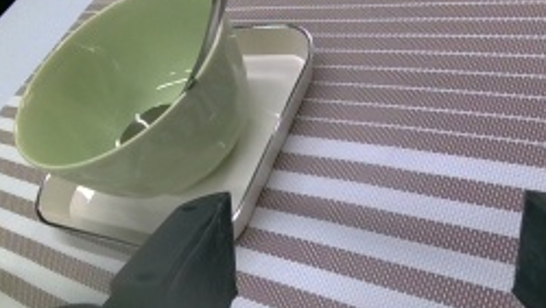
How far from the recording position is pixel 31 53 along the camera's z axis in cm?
47.2

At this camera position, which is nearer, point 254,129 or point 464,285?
point 464,285

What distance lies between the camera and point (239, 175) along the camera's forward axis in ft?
0.842

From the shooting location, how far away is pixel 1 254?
1.036 ft

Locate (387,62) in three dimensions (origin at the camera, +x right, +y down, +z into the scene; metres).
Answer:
(0.064, -0.051, 0.261)

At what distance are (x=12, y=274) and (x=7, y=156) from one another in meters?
0.115

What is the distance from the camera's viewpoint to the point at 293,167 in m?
0.248

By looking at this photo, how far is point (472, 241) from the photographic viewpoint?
0.181 metres

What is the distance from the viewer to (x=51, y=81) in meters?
0.278

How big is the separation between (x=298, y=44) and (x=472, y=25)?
99 millimetres

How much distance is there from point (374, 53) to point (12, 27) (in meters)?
0.418

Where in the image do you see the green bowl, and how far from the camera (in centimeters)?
[129,97], 30.3 centimeters

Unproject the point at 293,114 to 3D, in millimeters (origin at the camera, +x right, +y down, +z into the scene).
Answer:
(12, -21, 263)

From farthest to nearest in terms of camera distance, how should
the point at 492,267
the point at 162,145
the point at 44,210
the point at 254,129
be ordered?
the point at 44,210 > the point at 254,129 > the point at 162,145 > the point at 492,267

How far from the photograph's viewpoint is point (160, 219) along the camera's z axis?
265mm

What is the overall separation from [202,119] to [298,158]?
5.6 centimetres

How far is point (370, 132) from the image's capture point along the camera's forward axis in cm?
23.8

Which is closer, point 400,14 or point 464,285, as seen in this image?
point 464,285
